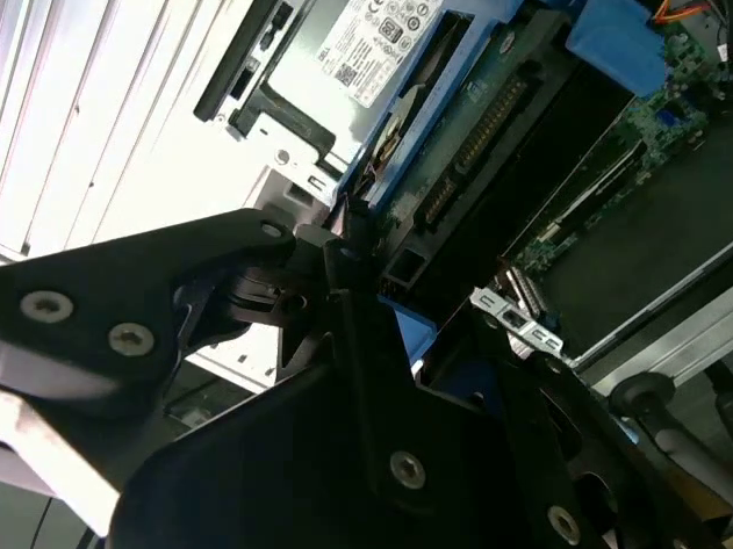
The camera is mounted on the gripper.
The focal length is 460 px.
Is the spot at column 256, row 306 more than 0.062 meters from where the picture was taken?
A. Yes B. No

A

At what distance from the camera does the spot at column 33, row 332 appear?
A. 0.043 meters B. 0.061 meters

B

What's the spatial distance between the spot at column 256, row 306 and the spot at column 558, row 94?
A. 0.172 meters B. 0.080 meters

B

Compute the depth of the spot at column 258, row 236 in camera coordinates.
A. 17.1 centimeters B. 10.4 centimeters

B

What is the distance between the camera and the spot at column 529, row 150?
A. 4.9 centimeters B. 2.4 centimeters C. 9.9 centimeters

C

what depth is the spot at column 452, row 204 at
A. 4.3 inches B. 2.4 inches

A

